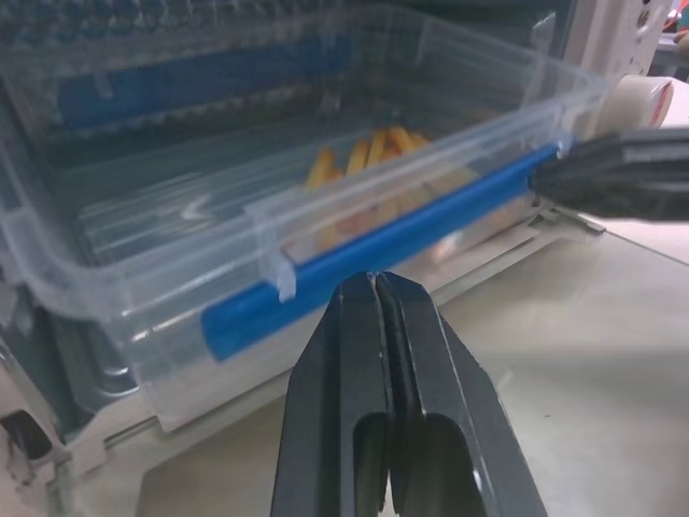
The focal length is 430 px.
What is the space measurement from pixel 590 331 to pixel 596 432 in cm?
6.1

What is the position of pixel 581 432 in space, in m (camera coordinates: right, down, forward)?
(0.097, 0.071, 0.172)

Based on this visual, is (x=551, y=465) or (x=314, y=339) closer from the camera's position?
(x=314, y=339)

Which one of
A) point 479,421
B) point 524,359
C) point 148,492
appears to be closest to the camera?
point 479,421

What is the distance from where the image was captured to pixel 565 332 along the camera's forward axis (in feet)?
0.711

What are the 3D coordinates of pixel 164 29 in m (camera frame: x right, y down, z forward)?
(-0.124, -0.159, 0.289)

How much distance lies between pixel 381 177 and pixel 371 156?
122 mm

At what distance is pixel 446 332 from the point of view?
7.3 centimetres

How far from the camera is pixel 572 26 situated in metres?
0.213

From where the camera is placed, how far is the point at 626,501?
0.492 feet

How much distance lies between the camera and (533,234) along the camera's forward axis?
0.279 metres

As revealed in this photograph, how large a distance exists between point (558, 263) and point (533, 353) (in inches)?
3.26

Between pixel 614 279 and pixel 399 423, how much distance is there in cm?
24.4

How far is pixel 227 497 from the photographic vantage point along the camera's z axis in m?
0.146

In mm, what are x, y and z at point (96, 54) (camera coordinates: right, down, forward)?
(-164, -137, 277)

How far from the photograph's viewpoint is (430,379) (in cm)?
6.3

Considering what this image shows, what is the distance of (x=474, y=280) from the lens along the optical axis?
248 millimetres

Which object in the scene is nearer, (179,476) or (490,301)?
(179,476)

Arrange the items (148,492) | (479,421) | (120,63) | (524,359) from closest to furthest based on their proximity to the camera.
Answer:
(479,421) → (148,492) → (524,359) → (120,63)

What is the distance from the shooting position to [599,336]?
214 millimetres

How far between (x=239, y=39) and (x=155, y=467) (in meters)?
0.292

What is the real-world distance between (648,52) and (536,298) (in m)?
0.154

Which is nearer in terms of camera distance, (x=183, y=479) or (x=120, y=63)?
(x=183, y=479)
